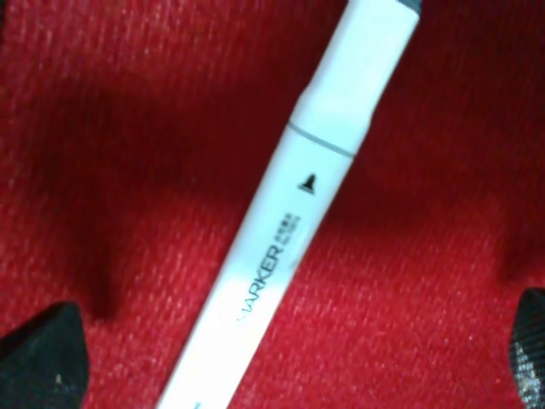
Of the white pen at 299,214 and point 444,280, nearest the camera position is the white pen at 299,214.
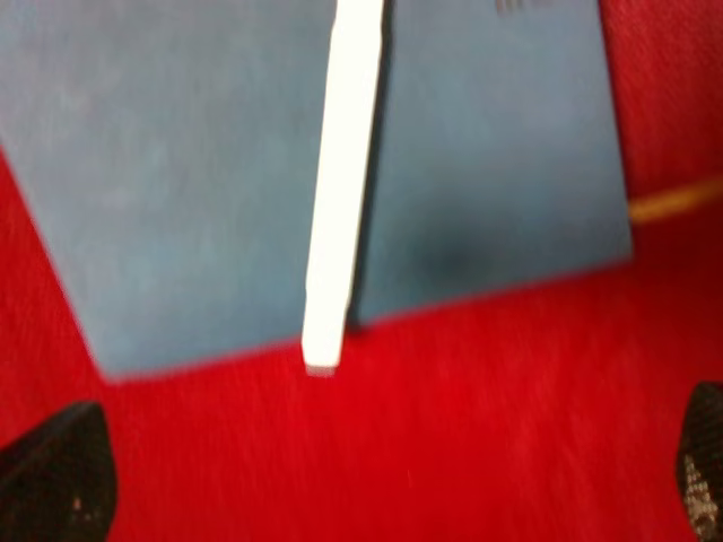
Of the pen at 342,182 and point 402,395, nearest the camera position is the pen at 342,182.
